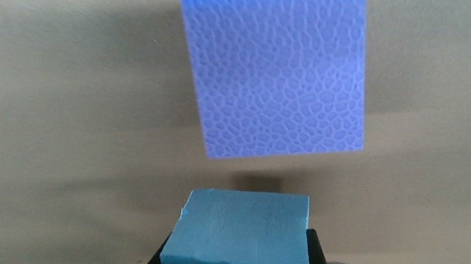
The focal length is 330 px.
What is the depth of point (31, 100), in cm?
17.8
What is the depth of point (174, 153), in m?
0.186
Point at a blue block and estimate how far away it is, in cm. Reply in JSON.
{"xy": [277, 52], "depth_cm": 11.5}
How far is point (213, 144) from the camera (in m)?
0.127
